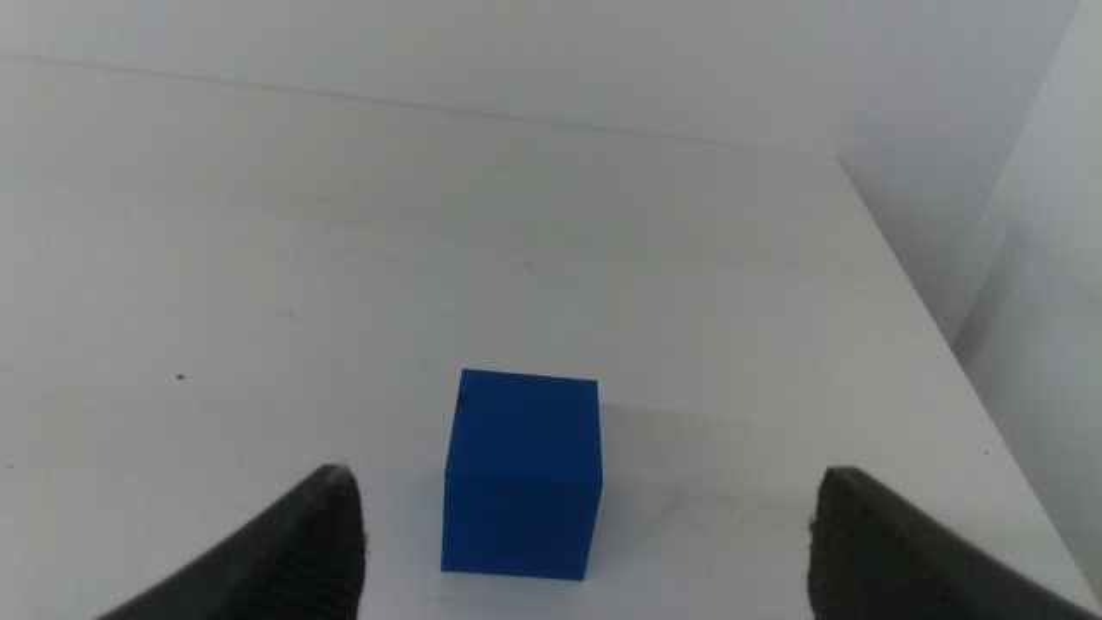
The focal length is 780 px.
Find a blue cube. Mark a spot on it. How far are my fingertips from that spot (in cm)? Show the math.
Where the fingertips would meet: pixel (587, 524), depth: about 11.9 cm
Blue cube: pixel (522, 476), depth: about 23.7 cm
Ahead = object depth - fingertip depth = 23.7 - 11.9 = 11.8 cm
Right of the fingertips: about -1.3 cm
Down from the fingertips: about 1.7 cm
Total distance = sqrt(ahead^2 + right^2 + down^2) = sqrt(11.8^2 + (-1.3)^2 + 1.7^2) = 12.0 cm
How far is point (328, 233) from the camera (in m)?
0.446
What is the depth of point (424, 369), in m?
0.356
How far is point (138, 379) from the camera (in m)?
0.330
